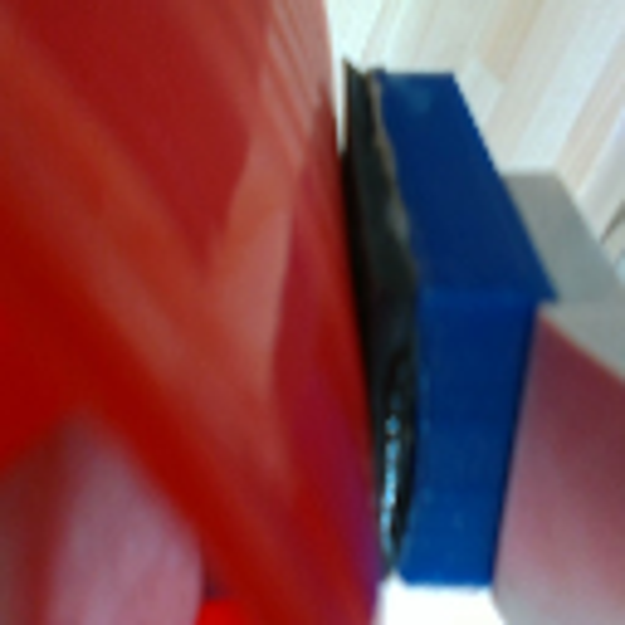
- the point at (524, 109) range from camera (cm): 42.5
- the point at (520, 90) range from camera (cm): 41.8
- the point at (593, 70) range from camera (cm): 42.9
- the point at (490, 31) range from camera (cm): 39.5
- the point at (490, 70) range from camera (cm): 40.6
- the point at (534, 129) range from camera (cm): 43.3
